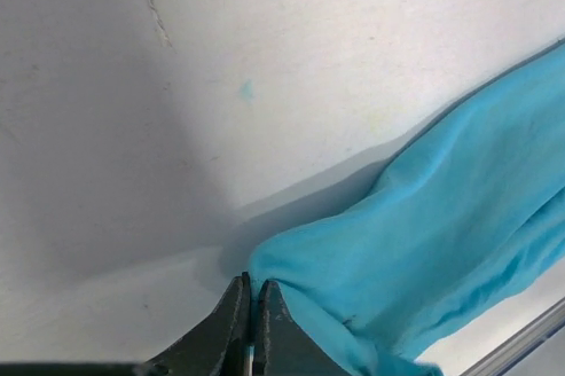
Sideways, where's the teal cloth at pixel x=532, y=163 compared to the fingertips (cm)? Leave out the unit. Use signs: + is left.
-14.3

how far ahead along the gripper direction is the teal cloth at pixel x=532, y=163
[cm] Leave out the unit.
10.4

